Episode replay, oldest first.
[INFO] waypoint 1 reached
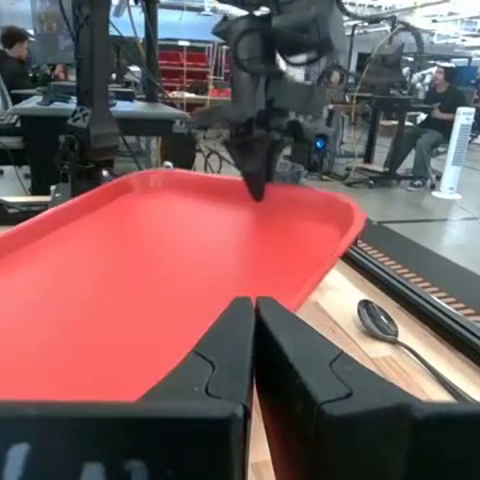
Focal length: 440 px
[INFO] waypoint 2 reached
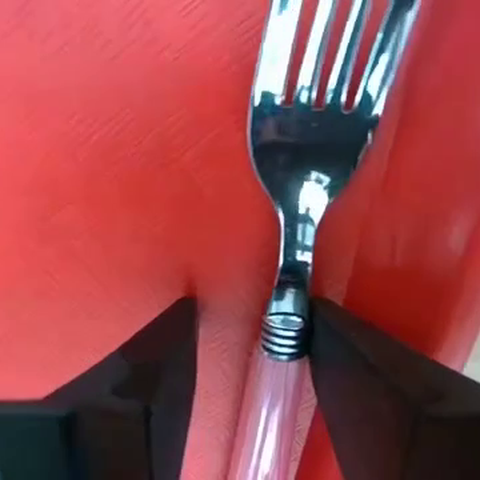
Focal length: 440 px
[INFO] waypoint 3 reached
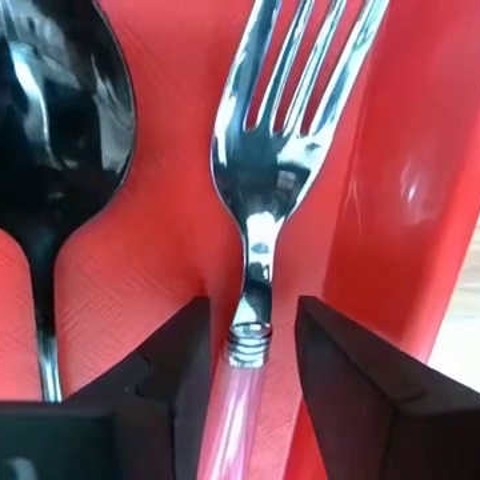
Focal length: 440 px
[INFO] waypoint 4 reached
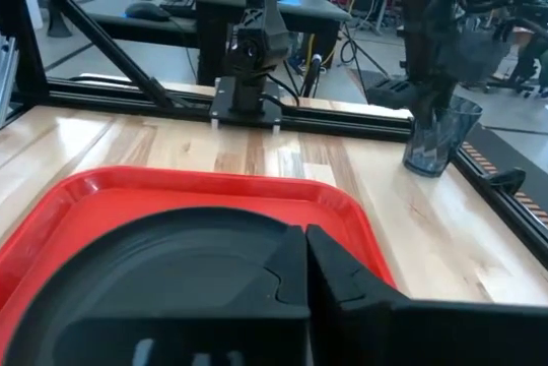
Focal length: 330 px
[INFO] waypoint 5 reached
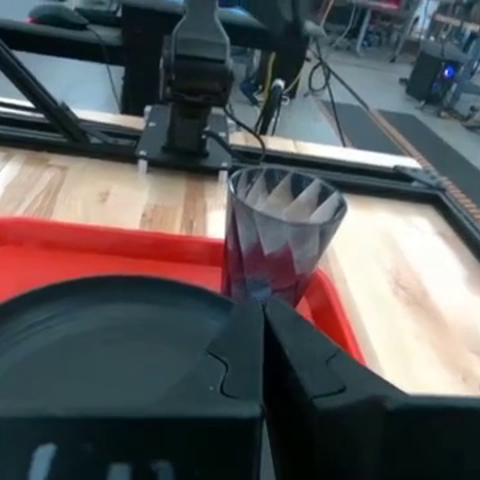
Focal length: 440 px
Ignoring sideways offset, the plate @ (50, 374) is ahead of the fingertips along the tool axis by 0.141 m.
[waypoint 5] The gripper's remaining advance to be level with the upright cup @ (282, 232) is 0.198 m.
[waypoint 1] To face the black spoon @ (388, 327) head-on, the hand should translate 0.169 m right and 0.179 m down.
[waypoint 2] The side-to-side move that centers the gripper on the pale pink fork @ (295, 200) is 0.007 m right.
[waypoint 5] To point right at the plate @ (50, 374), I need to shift 0.118 m left and 0.126 m down.
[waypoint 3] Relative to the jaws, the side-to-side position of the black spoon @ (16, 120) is 0.046 m left.
